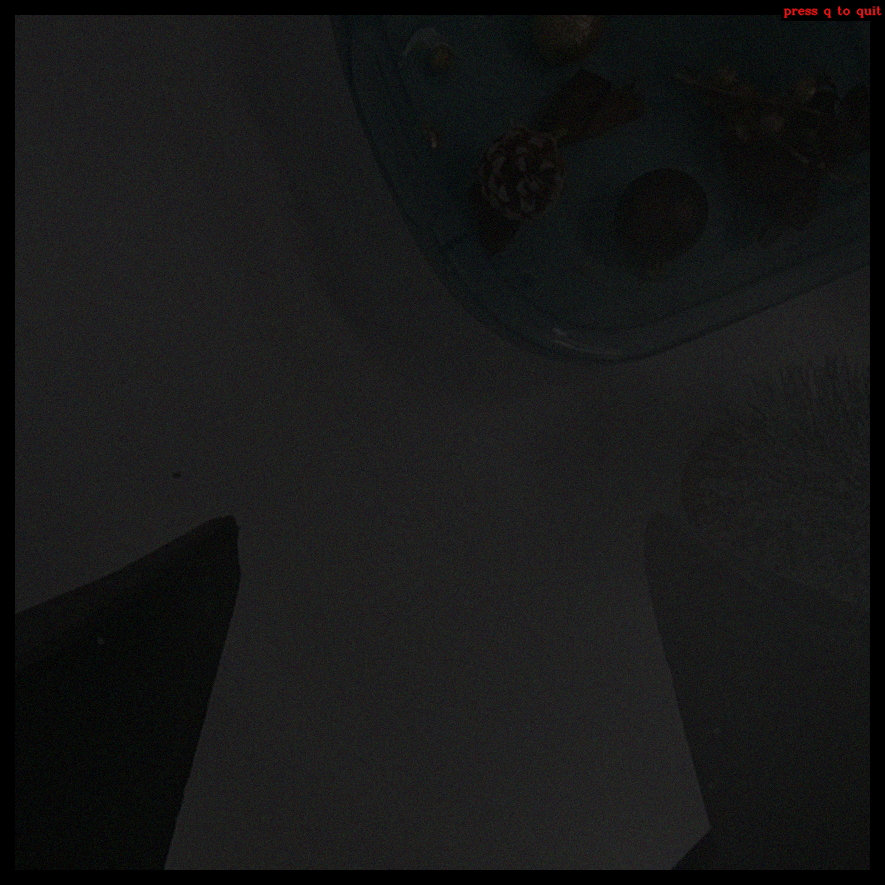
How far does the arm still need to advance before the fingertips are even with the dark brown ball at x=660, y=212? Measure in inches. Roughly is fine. The approach-axis offset between the TCP and the dark brown ball at x=660, y=212 is 9 inches.
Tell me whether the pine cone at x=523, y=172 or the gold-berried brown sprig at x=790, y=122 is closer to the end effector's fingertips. Between the pine cone at x=523, y=172 and the gold-berried brown sprig at x=790, y=122, the end effector is closest to the pine cone.
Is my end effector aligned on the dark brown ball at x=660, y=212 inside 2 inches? No
